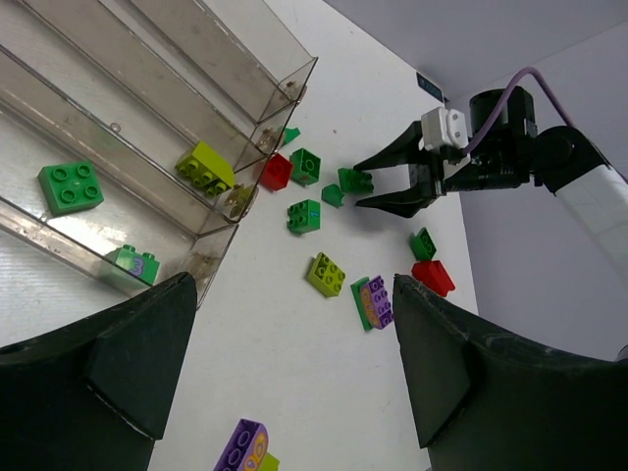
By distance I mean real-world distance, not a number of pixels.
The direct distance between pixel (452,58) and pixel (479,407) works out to 32.4 inches.
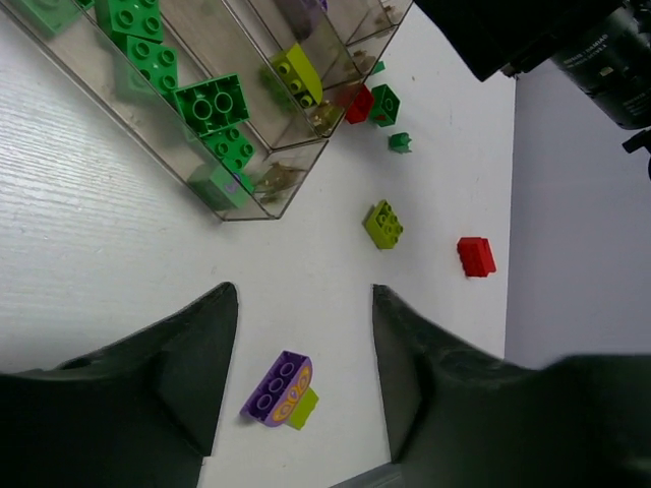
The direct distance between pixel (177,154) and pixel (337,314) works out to 8.9 inches.
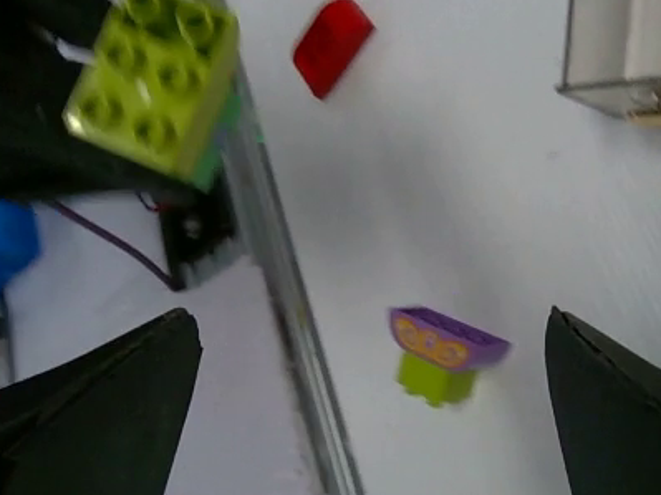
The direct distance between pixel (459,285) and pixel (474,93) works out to 4.4 inches.
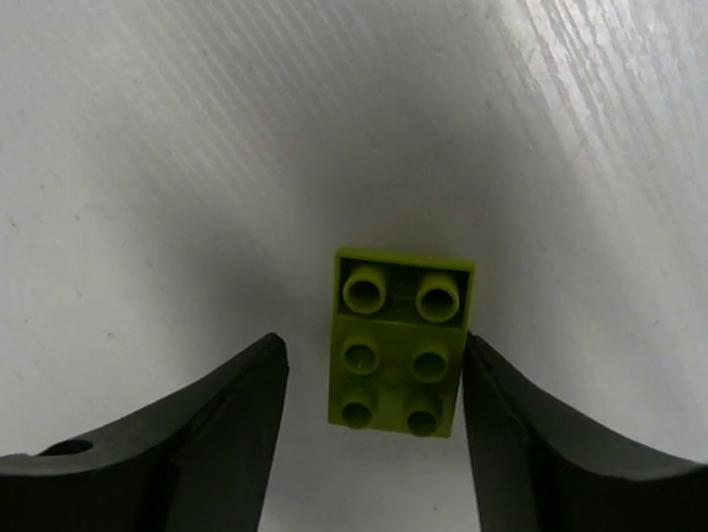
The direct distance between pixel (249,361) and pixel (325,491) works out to 3.0 inches.
